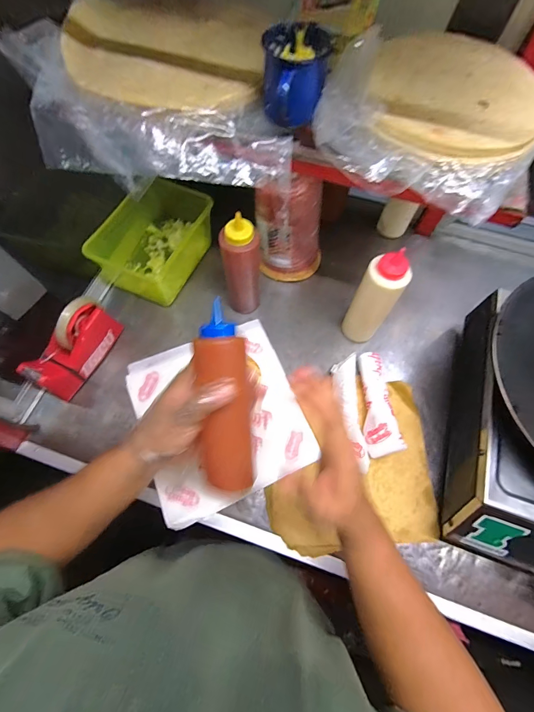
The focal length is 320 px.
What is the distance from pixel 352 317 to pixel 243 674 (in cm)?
47.7

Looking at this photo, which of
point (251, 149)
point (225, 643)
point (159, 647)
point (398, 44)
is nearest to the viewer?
point (159, 647)

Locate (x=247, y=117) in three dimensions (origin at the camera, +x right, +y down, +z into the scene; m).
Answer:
(-0.023, -0.285, 0.382)

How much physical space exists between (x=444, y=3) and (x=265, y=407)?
606 millimetres

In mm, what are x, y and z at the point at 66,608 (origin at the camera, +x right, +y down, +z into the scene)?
(-148, 186, 235)

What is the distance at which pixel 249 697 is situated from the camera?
0.217 m

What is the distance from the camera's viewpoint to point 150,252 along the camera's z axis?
0.665 m

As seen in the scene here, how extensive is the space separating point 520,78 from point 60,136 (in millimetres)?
554

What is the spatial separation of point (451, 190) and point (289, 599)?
48.5 cm

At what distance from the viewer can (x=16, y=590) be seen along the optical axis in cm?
28.4

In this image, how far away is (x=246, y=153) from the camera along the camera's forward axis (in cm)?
37.5

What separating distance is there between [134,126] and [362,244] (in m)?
0.518

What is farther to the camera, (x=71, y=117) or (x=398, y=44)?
(x=398, y=44)

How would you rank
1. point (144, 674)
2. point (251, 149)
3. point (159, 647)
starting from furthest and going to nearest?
point (251, 149) > point (159, 647) > point (144, 674)

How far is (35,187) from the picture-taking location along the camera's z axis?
64.0 centimetres

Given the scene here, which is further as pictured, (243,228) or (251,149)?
(243,228)

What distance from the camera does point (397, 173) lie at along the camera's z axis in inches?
13.76

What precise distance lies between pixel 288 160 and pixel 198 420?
0.311 meters

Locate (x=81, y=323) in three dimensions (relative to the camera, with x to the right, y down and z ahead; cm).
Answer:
(-29.8, -5.1, 51.2)

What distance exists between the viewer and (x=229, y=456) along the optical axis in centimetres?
35.6

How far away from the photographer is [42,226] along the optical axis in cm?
67.3

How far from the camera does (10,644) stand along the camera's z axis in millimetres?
201

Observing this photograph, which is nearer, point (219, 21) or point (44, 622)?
point (44, 622)
